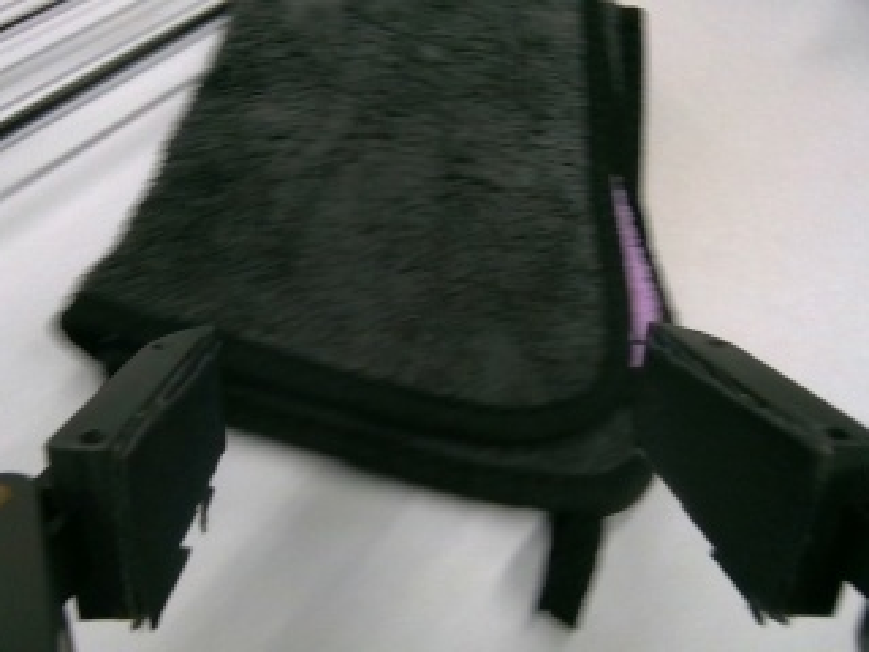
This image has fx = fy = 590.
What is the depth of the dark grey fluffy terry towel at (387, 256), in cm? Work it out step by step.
Physical size ≈ 14.2 cm
Edges: (107, 256), (620, 256)
Apparent size = 620 - 107 = 513 px
Depth = focal length * physical size / apparent size = 590 * 14.2 / 513 = 16.3 cm
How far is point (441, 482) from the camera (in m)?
0.146
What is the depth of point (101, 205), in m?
0.195
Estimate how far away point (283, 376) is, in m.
0.147
